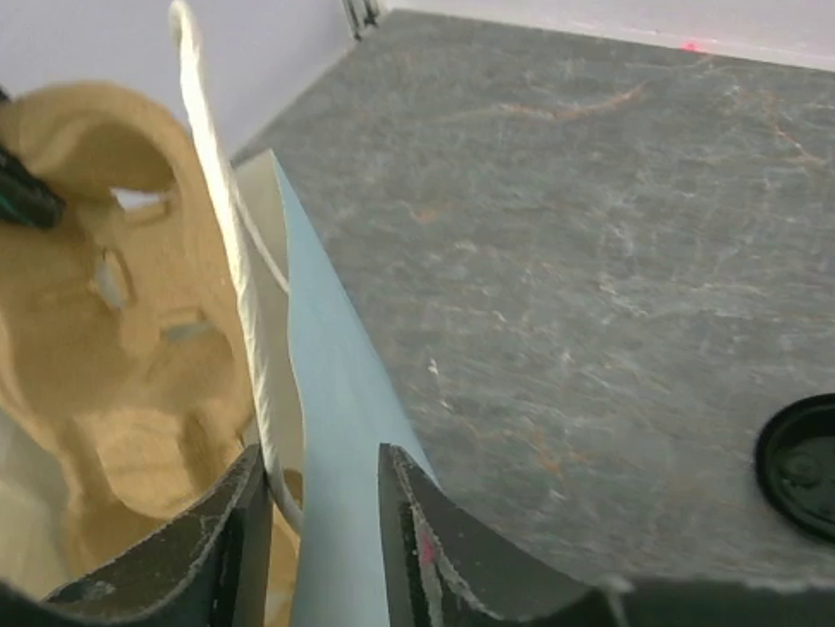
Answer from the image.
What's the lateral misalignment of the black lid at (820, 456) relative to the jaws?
Right by 27.1 centimeters.
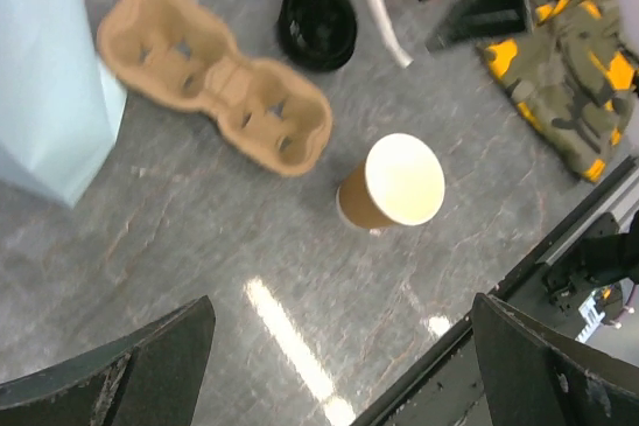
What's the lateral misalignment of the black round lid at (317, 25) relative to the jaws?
Left by 2.9 centimeters.
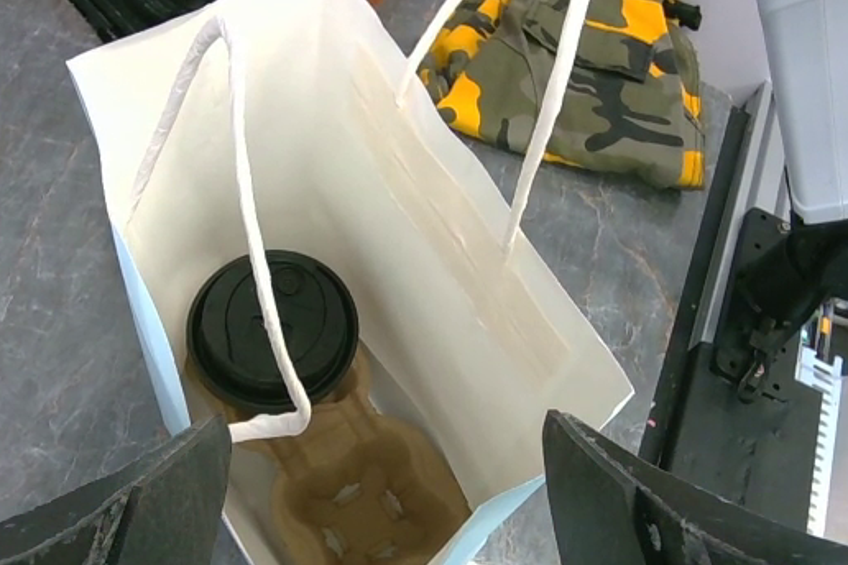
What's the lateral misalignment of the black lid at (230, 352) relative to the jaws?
Left by 7.6 centimeters.
